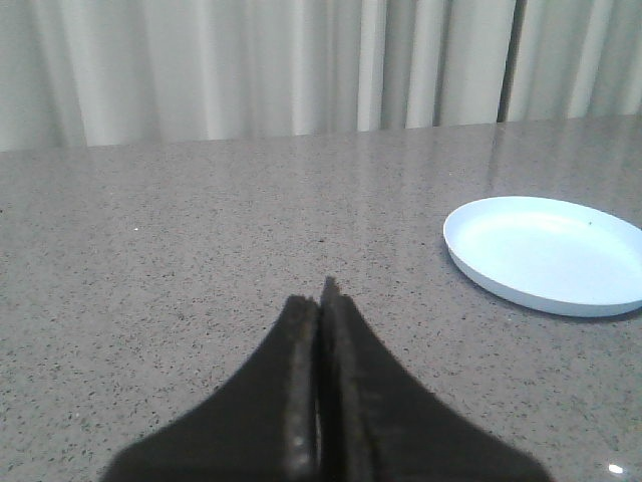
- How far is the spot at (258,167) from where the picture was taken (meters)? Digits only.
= 0.654
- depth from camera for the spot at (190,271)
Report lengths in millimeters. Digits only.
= 431
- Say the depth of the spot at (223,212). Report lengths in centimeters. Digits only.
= 53.3
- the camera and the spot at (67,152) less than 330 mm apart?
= no
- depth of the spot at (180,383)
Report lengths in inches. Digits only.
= 12.5
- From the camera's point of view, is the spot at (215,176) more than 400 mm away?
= yes
